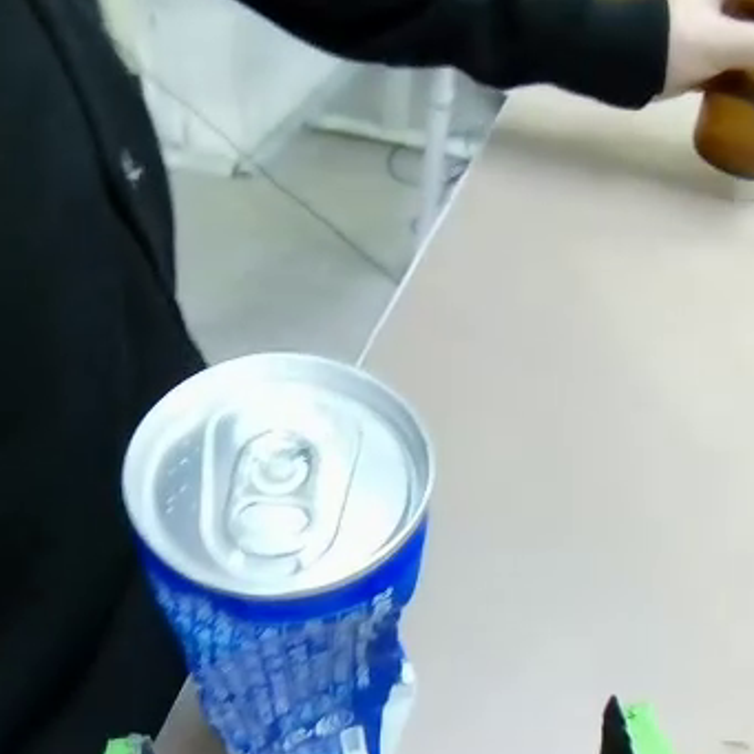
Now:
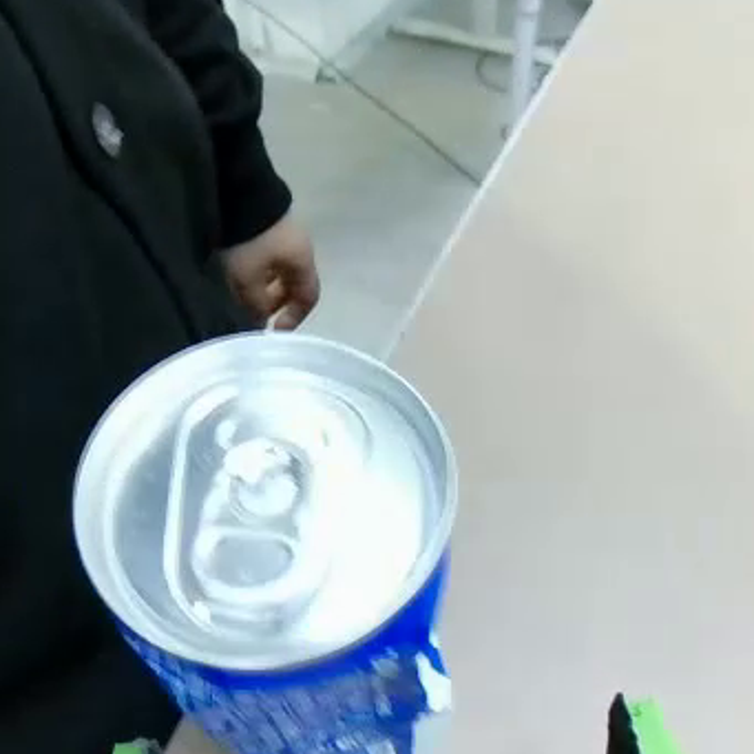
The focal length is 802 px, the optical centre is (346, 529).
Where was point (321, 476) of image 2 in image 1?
[326, 459]
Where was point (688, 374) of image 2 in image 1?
[602, 423]
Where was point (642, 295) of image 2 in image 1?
[558, 355]
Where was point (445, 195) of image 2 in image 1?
[360, 288]
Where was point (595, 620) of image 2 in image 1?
[531, 636]
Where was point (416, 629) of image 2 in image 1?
[406, 580]
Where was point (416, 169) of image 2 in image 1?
[330, 261]
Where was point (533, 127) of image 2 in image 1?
[457, 209]
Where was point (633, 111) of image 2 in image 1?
[547, 194]
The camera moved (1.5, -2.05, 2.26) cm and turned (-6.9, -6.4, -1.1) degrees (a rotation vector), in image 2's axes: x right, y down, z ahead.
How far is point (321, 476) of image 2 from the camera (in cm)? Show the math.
Match in image 1: (326, 459)
Lens distortion: small
Without the rotation = (326, 459) rotated by (6.9, 6.4, 1.1) degrees = (419, 360)
Shift in y = 360 - 476 = -116 px
Pixels from centre = 360 - 529 = -169 px
Depth = (focal length * move down - pixels from centre * move ahead) / shift = (802 * (-2.05) - (-169) * 2.26) / (-116) = (-1644.1 - (-381.94)) / (-116) = -1262.16 / (-116) = 10.9 cm
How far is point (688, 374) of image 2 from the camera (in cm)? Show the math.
Match in image 1: (602, 423)
Lens distortion: too large to triangulate
Estimated depth ~ 25.8 cm
